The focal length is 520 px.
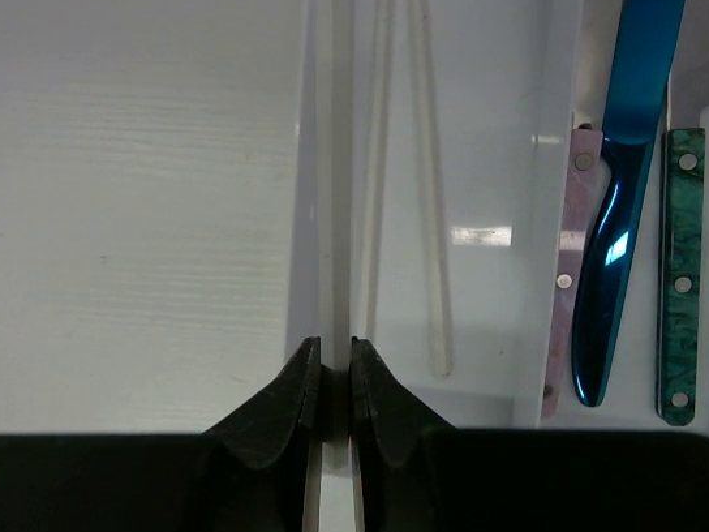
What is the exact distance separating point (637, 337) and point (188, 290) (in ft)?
0.63

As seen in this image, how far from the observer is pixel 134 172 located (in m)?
0.23

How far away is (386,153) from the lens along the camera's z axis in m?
0.21

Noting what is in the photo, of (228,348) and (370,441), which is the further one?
(228,348)

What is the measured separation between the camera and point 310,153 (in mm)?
217

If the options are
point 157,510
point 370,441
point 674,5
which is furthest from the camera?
point 674,5

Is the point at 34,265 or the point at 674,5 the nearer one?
the point at 674,5

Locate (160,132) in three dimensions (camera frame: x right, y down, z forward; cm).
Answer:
(-8.5, -5.9, 22.3)

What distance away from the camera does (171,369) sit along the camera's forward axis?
0.781 feet

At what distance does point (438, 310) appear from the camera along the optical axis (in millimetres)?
219

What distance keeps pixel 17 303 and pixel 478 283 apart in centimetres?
21.8

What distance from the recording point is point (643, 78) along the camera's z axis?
190 mm

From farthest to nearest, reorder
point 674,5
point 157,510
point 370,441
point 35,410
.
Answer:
point 35,410 > point 674,5 > point 370,441 > point 157,510

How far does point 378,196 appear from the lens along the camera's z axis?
215mm

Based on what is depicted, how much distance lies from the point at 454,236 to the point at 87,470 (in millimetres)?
193

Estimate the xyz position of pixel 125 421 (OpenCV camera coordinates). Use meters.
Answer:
(-0.112, 0.076, 0.245)

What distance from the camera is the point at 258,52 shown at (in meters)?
0.21

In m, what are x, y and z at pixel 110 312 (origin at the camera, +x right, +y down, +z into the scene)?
(-0.116, 0.022, 0.237)

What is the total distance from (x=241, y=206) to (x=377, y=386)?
142 millimetres

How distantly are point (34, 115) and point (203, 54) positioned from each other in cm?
8.5

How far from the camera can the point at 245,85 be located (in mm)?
216

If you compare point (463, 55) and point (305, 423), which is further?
point (463, 55)

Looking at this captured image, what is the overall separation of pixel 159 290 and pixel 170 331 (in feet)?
0.07
